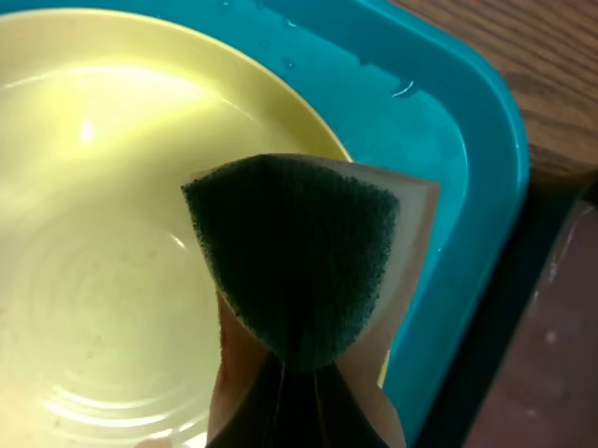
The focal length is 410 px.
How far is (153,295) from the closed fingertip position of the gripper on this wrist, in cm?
7.5

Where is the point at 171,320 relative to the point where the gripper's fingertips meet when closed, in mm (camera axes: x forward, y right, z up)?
(55, -47, -1)

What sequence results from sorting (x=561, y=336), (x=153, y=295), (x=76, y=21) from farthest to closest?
(x=561, y=336), (x=153, y=295), (x=76, y=21)

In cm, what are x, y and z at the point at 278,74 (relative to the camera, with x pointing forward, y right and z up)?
(14.6, -0.7, 5.5)

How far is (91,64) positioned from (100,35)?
0.42 inches

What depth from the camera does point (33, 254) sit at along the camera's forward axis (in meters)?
0.141

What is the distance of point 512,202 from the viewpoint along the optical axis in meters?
0.145

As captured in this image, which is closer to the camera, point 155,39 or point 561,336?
point 155,39

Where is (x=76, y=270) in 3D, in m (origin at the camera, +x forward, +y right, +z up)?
(0.144, -0.080, -0.017)

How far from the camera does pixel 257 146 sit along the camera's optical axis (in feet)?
0.482

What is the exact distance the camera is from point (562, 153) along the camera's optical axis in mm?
166

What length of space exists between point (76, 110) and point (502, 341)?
0.161 metres

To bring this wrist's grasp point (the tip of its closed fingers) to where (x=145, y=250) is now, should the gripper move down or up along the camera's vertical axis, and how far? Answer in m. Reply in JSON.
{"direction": "up", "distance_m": 0.025}

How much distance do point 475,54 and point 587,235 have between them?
0.090 m

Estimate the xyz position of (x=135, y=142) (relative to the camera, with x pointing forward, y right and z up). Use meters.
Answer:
(0.142, -0.058, 0.029)

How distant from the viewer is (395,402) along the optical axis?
153 mm

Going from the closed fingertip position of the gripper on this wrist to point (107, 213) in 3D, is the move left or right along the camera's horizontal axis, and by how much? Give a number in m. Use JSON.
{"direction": "left", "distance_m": 0.067}

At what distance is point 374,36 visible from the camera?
5.68 inches

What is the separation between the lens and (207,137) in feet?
0.475

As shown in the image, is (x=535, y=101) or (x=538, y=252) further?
(x=535, y=101)

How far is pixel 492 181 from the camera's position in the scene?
0.149m

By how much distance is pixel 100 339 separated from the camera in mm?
147

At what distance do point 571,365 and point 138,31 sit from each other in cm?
21.3

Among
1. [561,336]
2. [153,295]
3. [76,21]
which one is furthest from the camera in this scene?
[561,336]

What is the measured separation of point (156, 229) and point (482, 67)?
131 millimetres

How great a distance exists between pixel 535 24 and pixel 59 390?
0.231 meters

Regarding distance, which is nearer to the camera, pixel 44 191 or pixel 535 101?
pixel 44 191
